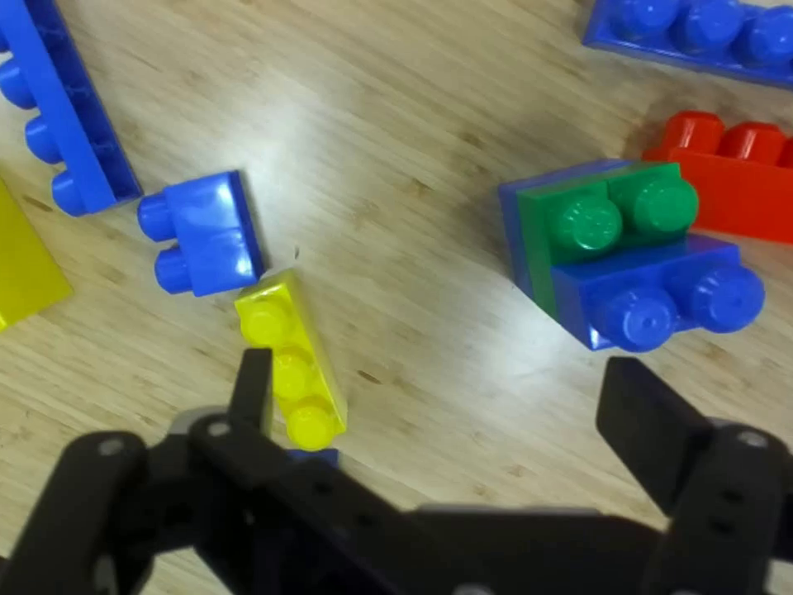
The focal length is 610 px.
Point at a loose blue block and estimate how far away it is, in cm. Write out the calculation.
Position in the image: (209, 230)
Edge pixels: (187, 181), (218, 292)
Apparent size = sqrt((218 - 187)^2 + (292 - 181)^2) = 115 px
Actual size: about 6.4 cm
Depth = focal length * actual size / apparent size = 610 * 6.4 / 115 = 33.9 cm
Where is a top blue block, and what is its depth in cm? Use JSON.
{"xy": [654, 284], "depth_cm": 24.4}
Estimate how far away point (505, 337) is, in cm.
37.8
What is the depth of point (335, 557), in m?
0.080
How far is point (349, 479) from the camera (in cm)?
9.4
